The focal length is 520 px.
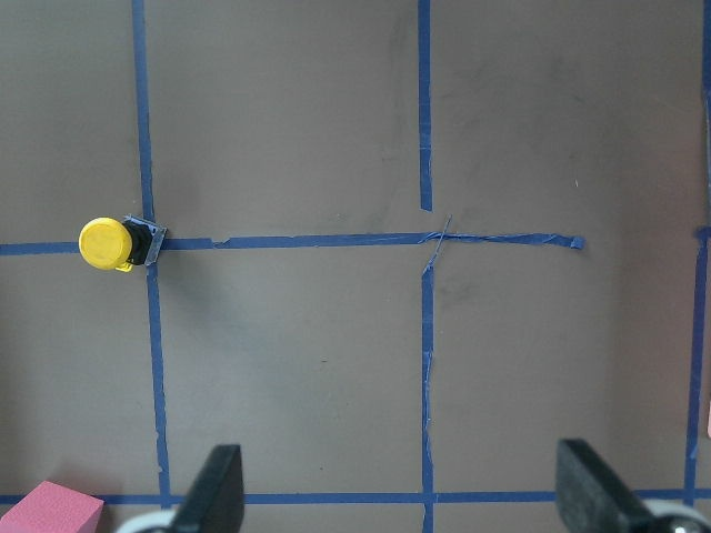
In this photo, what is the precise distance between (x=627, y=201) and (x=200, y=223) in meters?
0.37

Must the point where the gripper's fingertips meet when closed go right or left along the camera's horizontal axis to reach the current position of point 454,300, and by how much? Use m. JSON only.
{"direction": "right", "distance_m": 0.073}

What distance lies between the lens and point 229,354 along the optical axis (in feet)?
1.52

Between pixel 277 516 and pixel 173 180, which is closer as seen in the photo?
pixel 173 180

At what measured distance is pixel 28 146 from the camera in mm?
447

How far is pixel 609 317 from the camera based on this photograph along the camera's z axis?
448 mm

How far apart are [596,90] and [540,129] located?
0.06 meters

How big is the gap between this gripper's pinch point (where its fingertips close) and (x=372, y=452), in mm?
327

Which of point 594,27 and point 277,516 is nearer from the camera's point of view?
point 594,27

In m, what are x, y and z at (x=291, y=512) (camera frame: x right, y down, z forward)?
(-0.060, 0.226, 0.477)

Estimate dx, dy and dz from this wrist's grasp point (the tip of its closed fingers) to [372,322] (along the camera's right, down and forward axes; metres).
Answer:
(0.002, -0.010, 0.295)

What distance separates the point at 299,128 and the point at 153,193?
5.48 inches

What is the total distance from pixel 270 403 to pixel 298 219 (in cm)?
16.8

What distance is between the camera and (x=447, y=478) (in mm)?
469

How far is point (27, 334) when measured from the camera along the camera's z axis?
1.530 ft

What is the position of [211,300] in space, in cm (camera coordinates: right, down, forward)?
(-12.9, 2.9, 45.7)

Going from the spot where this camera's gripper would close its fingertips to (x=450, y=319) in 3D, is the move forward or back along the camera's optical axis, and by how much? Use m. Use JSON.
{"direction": "forward", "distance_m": 0.292}

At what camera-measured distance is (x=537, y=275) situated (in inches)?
17.57

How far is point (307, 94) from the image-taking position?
1.428 feet

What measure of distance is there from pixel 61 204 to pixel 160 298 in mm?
118

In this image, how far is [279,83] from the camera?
43.5 cm

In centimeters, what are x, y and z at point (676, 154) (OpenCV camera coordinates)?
(26.8, -9.5, 43.2)

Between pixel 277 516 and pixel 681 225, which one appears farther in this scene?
pixel 277 516

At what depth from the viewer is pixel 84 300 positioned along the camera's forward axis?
0.46 metres
